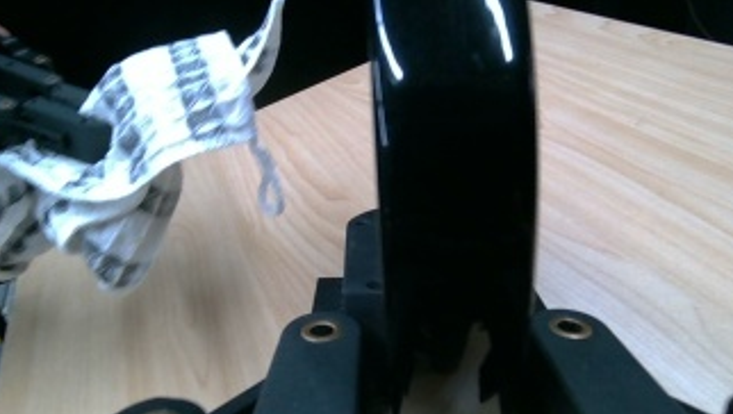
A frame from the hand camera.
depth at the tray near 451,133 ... 50 millimetres
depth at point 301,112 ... 509 millimetres
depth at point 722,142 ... 318 millimetres
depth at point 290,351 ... 69 millimetres
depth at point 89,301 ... 354 millimetres
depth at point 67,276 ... 384 millimetres
